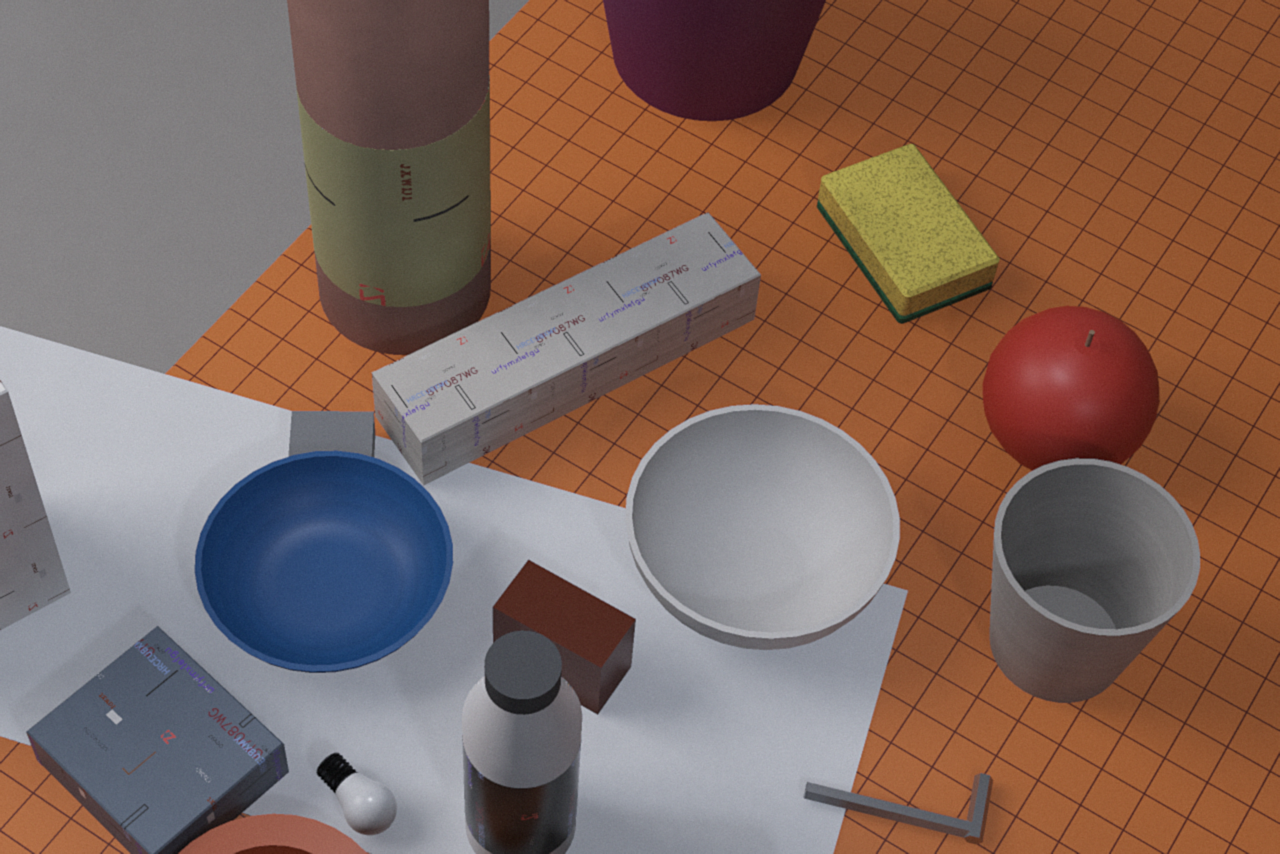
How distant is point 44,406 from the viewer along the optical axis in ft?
3.645

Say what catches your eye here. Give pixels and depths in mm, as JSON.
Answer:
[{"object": "cup", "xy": [1085, 574], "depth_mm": 1067}, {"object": "block", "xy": [572, 628], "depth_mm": 1005}]

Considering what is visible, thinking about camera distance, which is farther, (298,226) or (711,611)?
(298,226)

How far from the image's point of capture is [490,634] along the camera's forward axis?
105.2cm

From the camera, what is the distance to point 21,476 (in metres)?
0.965

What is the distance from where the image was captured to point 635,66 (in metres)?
1.220

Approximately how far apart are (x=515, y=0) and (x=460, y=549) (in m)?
1.251

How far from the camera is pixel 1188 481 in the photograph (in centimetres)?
112.0

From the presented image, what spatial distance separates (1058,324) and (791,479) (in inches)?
5.76

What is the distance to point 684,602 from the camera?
105.4 cm

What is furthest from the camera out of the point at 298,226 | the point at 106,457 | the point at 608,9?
the point at 298,226

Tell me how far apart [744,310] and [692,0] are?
0.158 meters

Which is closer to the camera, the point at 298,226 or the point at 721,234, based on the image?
the point at 721,234

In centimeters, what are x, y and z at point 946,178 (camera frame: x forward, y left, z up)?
(122.4, -16.5, 13.4)

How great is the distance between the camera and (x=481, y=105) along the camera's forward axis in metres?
1.029

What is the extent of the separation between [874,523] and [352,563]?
9.65 inches

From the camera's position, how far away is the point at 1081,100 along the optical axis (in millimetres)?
1261

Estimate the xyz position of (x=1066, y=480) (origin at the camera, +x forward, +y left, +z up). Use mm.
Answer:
(1023, -192, -24)
